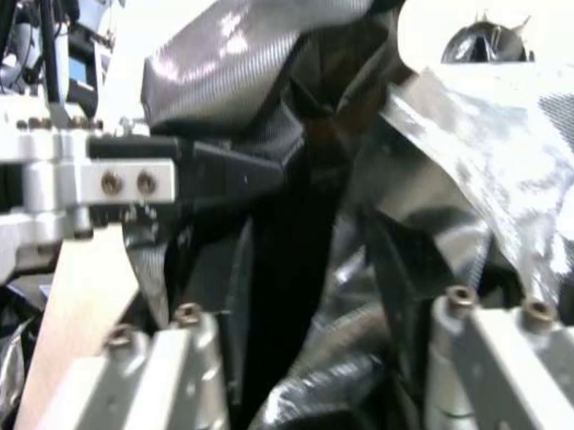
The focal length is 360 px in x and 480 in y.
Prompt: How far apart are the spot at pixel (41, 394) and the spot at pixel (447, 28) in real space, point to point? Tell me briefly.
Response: Straight line: 726 millimetres.

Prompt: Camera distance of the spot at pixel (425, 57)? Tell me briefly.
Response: Close to 292 millimetres.

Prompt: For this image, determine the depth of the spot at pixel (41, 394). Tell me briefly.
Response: It's 607 millimetres away.

